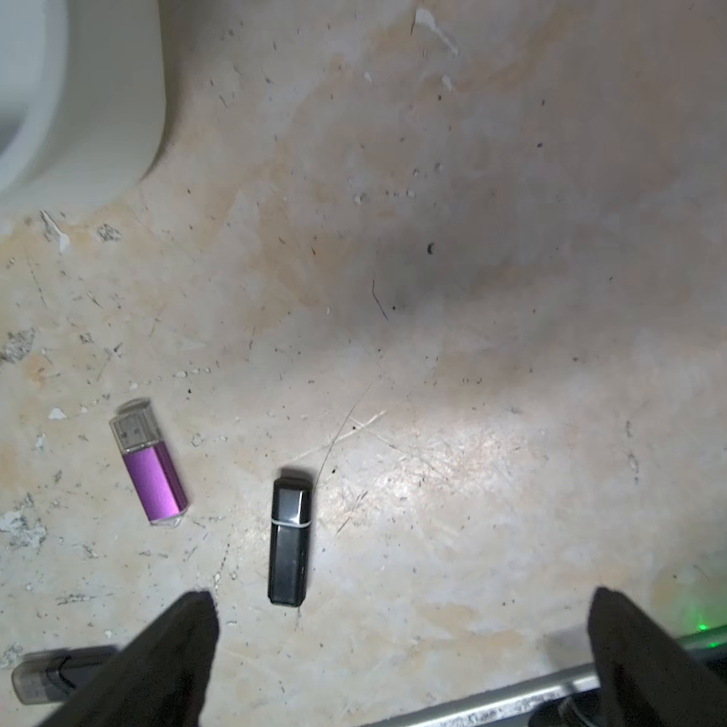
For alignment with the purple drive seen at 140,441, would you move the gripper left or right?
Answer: Left.
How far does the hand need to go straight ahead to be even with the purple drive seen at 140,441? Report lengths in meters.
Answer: ~0.091 m.
